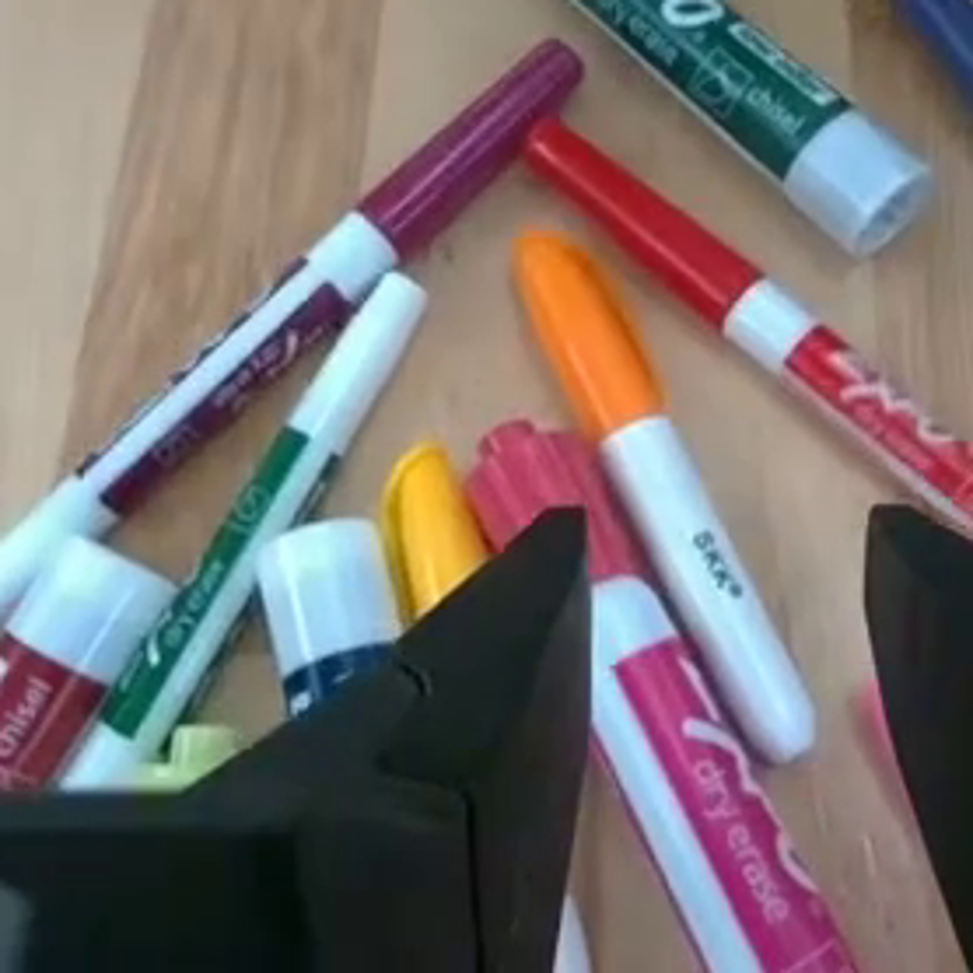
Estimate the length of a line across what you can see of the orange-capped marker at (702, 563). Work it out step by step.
Physical span ≈ 8.8 cm
Edge pixels: (536, 231), (798, 754)
Span in the image = sqrt((798 - 536)^2 + (754 - 231)^2) = 585 px
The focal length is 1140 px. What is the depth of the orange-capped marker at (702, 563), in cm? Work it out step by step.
Distance = focal length * physical span / span in the image = 1140 * 8.8 / 585 = 17.1 cm
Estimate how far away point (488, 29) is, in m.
0.211
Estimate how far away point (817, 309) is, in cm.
18.3
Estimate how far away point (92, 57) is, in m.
0.216
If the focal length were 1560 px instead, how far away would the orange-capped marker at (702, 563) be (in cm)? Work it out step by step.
Distance = focal length * physical span / span in the image = 1560 * 8.8 / 585 = 23.5 cm
